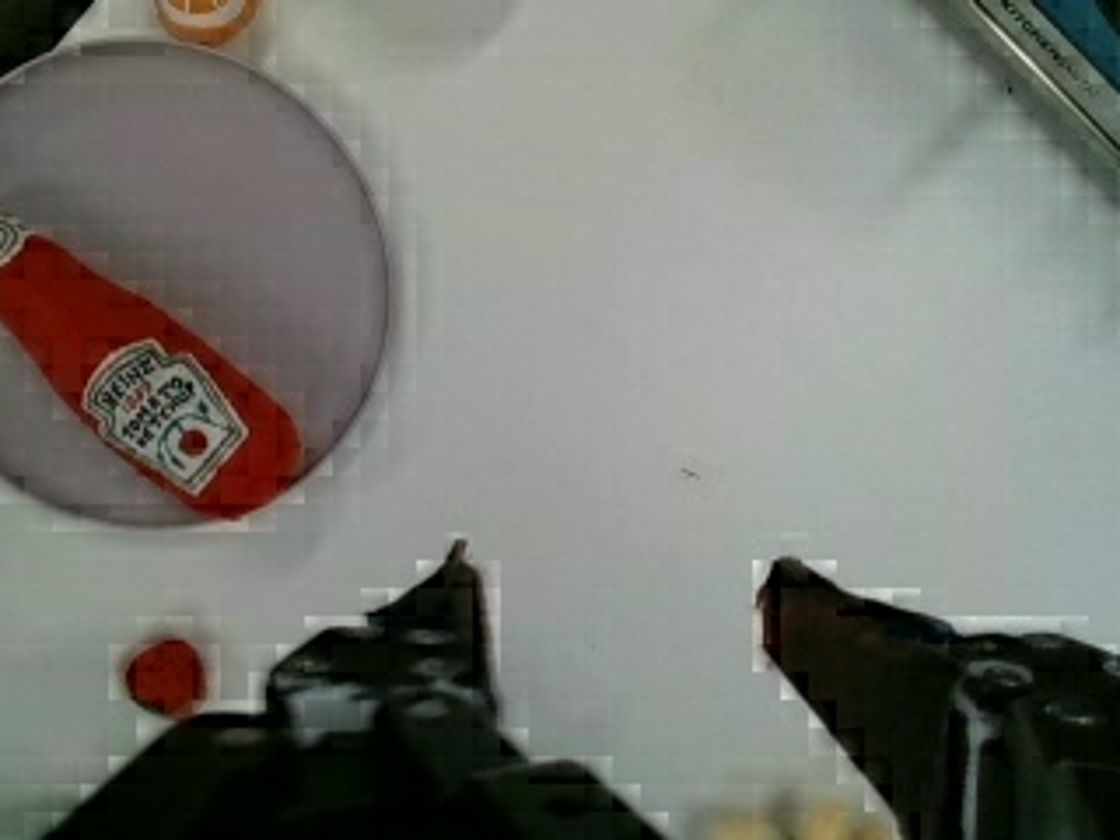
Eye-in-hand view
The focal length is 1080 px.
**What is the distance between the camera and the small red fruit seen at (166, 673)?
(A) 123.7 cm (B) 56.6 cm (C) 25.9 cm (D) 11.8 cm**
(B)

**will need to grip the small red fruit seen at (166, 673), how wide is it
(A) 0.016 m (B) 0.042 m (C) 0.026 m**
(B)

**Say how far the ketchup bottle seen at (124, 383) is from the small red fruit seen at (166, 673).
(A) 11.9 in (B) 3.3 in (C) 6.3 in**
(C)

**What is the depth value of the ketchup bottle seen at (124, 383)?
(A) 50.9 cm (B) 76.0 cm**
(A)

